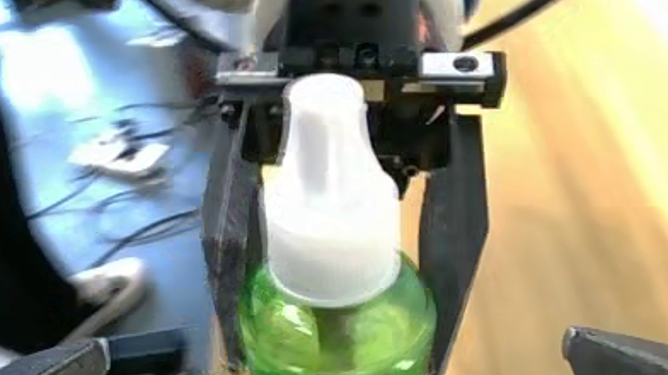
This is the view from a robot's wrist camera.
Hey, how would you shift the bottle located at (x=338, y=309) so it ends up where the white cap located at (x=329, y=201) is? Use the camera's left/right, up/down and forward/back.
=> left 2 millimetres, up 19 millimetres, back 12 millimetres
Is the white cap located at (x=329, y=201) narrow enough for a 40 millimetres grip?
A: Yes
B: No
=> A
